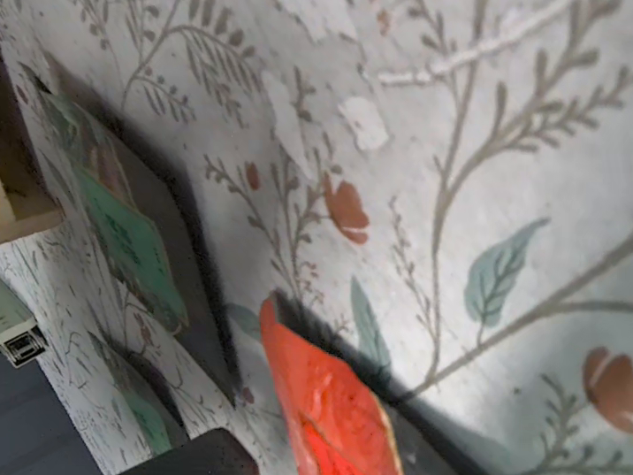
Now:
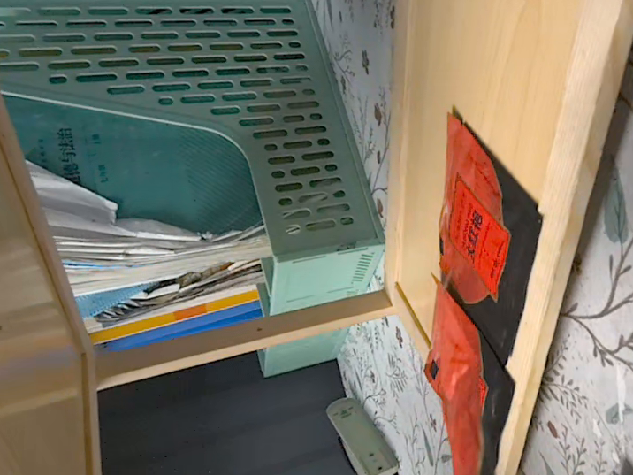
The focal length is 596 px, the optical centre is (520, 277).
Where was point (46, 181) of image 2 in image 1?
out of view
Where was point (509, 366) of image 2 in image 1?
out of view
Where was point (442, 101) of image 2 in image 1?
out of view
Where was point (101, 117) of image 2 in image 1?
out of view
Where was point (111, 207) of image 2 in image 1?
out of view
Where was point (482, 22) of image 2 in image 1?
out of view
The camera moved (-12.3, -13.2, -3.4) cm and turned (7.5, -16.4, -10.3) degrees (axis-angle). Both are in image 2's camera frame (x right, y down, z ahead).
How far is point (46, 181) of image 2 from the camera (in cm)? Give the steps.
Same point in image 1: out of view, so can't triangulate
Depth by eye ~ 41.8 cm
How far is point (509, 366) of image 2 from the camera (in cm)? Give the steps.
Same point in image 1: out of view, so can't triangulate
Depth by eye ~ 28.6 cm
